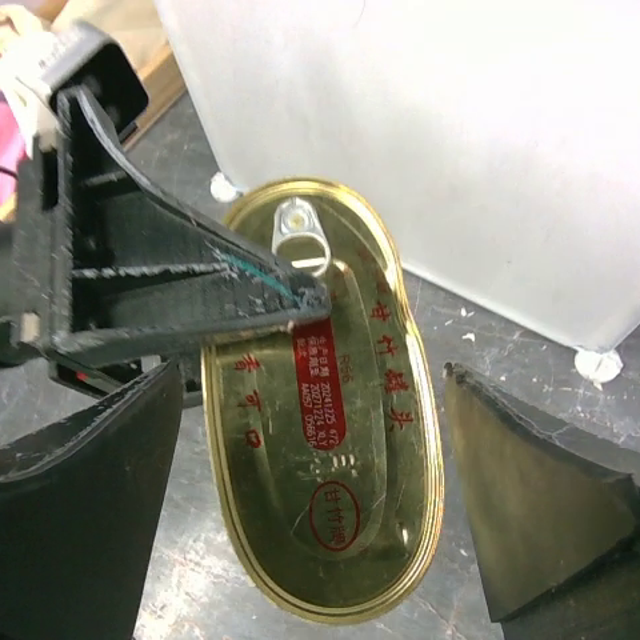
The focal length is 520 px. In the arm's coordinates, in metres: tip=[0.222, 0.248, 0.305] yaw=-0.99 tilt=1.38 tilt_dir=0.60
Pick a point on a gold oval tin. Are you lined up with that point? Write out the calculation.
Gold oval tin: pixel (324, 446)
Where the gripper would land if lowered straight down: (319, 403)
Error right in the picture ≈ 0.002 m
Error up in the picture ≈ -0.013 m
Picture right, in the arm's axes = (cos(yaw), sin(yaw)) = (cos(-0.99), sin(-0.99)) = (0.549, -0.836)
Picture up, in the arm's axes = (-sin(yaw), cos(yaw)) = (0.836, 0.549)
Move = error right · picture right + error up · picture up = 0.002 · (0.549, -0.836) + (-0.013) · (0.836, 0.549) = (-0.010, -0.009) m
New position = tip + move = (0.222, 0.248) + (-0.010, -0.009) = (0.212, 0.239) m
Length of the move = √((-0.010)² + (-0.009)²) = 0.013 m
Lined up (within 0.02 m)? 0.013 < 0.02, so yes
